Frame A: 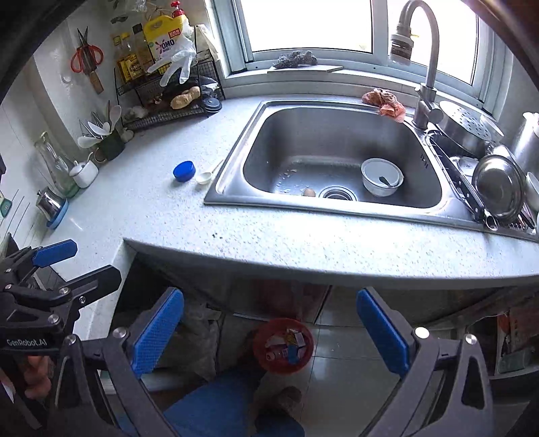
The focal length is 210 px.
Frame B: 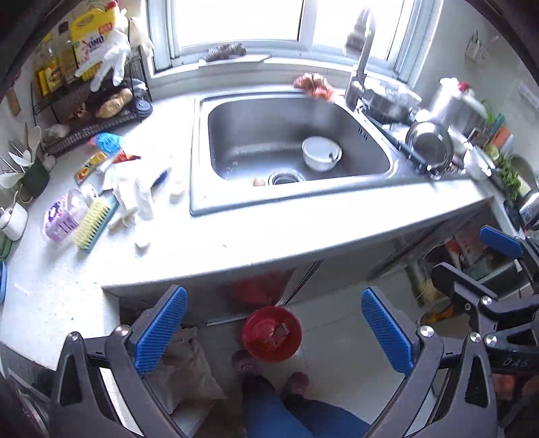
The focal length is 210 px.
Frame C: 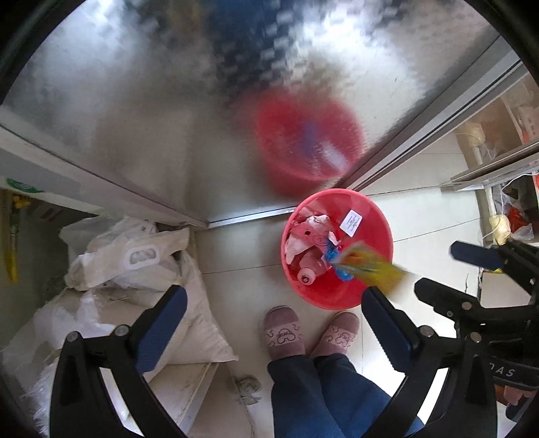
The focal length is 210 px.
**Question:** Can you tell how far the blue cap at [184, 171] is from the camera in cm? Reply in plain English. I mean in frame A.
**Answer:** By my estimate, the blue cap at [184, 171] is 33.9 cm from the camera.

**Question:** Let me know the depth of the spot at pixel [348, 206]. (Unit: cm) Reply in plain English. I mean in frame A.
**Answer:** Looking through the camera, the spot at pixel [348, 206] is about 26.1 cm away.

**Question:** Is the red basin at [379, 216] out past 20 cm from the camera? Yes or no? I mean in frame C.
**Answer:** yes

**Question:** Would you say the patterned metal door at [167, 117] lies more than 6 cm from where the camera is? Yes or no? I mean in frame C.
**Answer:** yes

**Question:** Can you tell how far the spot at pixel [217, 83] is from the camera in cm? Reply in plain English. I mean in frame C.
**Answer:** The depth at the spot at pixel [217, 83] is 9.1 cm.

